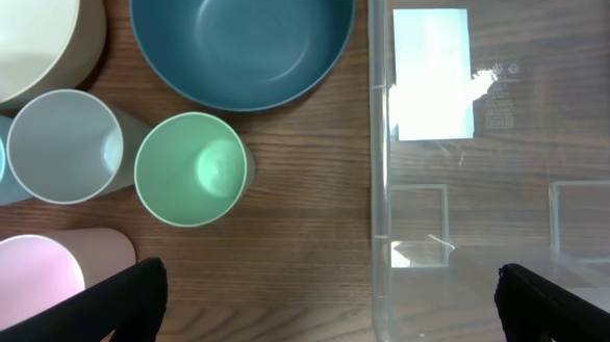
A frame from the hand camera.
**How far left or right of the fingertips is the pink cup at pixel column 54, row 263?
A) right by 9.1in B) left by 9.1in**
B

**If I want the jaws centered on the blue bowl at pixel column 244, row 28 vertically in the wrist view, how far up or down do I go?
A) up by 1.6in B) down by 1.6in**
A

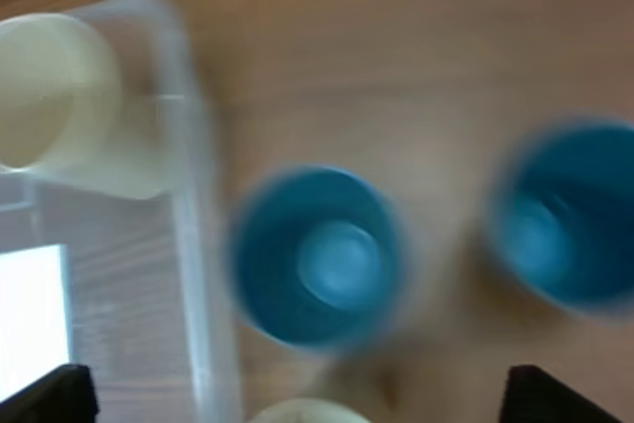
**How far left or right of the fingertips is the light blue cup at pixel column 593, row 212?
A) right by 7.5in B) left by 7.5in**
A

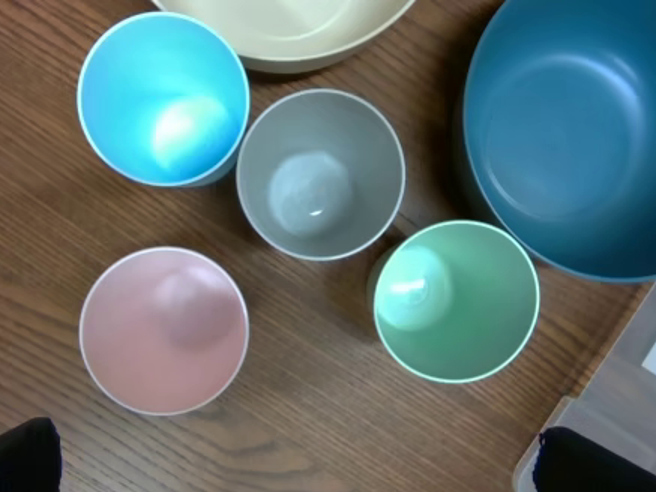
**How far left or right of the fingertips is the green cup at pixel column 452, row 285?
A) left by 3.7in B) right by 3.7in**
B

